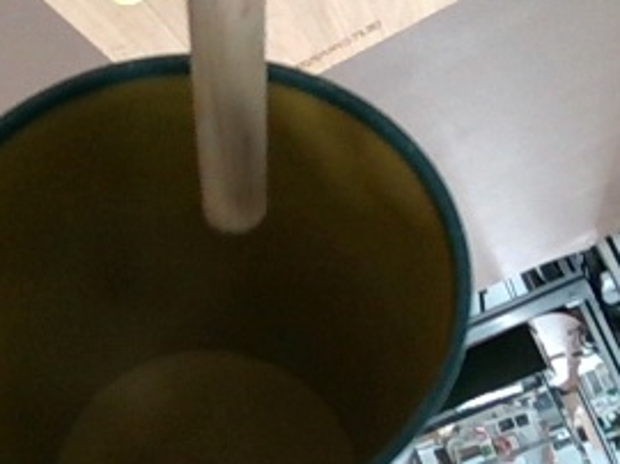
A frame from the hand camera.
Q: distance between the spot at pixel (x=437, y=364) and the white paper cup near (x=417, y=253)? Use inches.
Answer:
white paper cup not found
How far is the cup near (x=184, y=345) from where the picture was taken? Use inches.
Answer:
8.0
